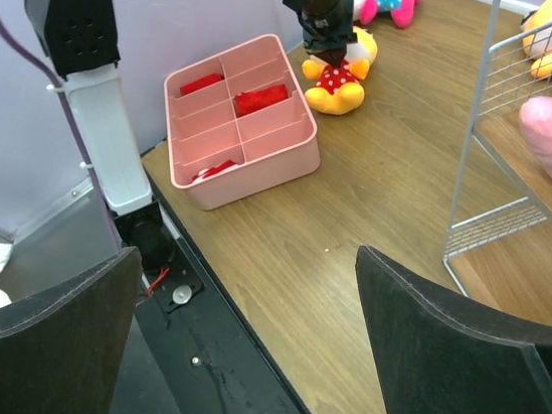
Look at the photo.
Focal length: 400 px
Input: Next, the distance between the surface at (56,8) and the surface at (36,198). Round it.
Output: Roughly 54 cm.
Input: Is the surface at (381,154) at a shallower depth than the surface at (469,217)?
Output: Nope.
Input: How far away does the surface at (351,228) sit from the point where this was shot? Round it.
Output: Roughly 57 cm.
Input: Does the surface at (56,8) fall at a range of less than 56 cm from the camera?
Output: Yep.
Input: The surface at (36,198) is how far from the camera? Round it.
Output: Roughly 76 cm.
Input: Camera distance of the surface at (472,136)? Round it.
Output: Roughly 32 cm.
